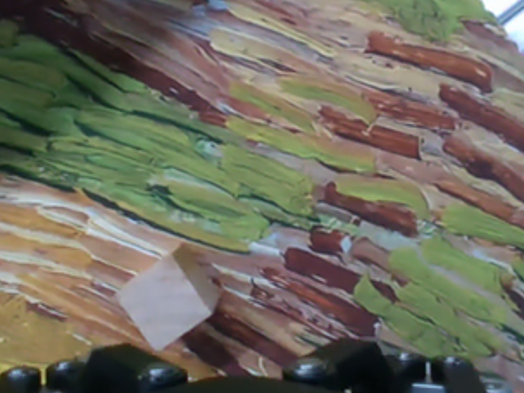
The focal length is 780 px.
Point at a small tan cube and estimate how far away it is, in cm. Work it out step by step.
Position in the image: (171, 295)
Opposite edges: (134, 323), (206, 272)
Span in the image = √((206 − 134)² + (323 − 272)²) = 88 px
Actual span ≈ 3.9 cm
Distance = focal length × actual span ÷ span in the image = 780 × 3.9 ÷ 88 = 34.6 cm
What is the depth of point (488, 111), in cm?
34.6
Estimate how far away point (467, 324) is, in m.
0.35
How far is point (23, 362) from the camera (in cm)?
36.3
